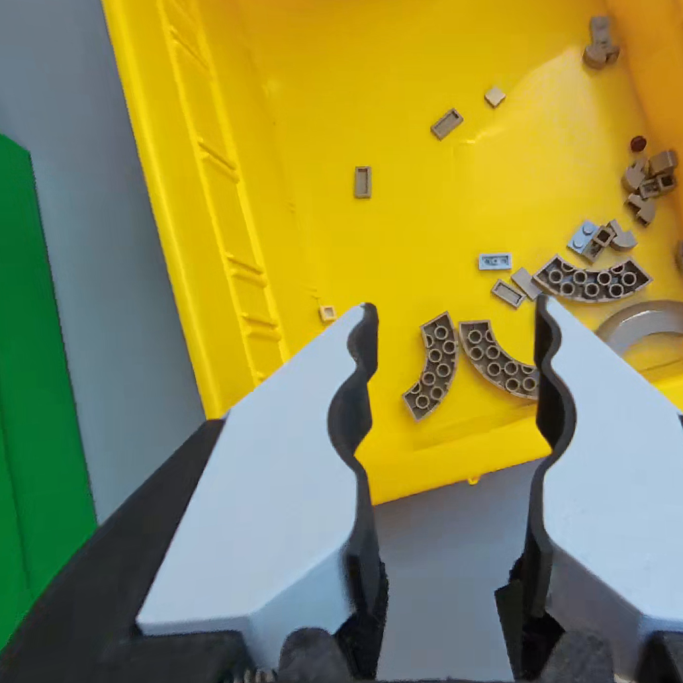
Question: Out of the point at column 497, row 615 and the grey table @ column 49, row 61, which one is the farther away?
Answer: The grey table @ column 49, row 61

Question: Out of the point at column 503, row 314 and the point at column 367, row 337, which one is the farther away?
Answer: The point at column 503, row 314

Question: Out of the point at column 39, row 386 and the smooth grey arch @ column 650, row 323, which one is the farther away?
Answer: The point at column 39, row 386

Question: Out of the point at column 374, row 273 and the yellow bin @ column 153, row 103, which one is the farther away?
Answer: The point at column 374, row 273

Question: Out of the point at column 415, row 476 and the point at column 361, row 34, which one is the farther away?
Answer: The point at column 361, row 34

